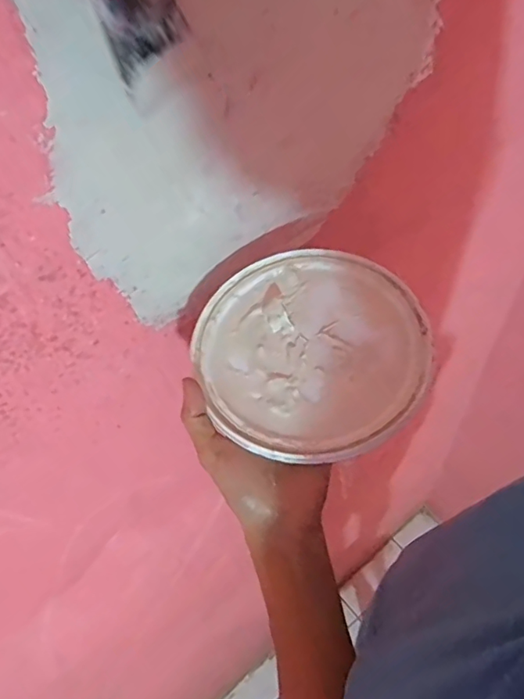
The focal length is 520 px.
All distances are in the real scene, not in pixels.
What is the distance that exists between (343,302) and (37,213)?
0.757 ft

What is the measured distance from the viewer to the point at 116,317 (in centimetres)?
43.5

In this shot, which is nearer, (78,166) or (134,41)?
(134,41)

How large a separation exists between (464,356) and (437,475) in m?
0.49

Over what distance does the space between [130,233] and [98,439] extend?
23.0cm

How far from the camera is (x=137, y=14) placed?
258 mm

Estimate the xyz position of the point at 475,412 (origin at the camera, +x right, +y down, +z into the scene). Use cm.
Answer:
(64.4, 19.0, 158.2)

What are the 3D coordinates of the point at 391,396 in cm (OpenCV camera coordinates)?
(9.1, 3.3, 36.8)

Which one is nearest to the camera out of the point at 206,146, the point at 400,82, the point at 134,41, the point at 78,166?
the point at 134,41

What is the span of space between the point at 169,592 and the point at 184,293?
0.62 metres

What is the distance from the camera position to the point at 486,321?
1384 mm

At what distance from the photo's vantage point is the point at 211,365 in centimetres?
40.2

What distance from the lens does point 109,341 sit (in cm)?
44.7

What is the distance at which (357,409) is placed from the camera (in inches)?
14.52

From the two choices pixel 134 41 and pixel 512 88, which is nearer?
pixel 134 41

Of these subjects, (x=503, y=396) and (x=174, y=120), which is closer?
(x=174, y=120)

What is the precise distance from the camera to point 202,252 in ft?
1.49

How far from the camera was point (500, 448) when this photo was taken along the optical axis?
1604 millimetres

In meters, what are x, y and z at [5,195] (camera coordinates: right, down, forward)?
(-0.155, -0.093, 0.315)

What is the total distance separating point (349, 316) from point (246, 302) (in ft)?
0.28

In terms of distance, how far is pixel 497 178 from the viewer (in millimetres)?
1075

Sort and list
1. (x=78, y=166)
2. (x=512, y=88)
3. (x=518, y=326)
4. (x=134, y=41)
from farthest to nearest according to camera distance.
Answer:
(x=518, y=326)
(x=512, y=88)
(x=78, y=166)
(x=134, y=41)

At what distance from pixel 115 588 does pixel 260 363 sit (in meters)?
0.59
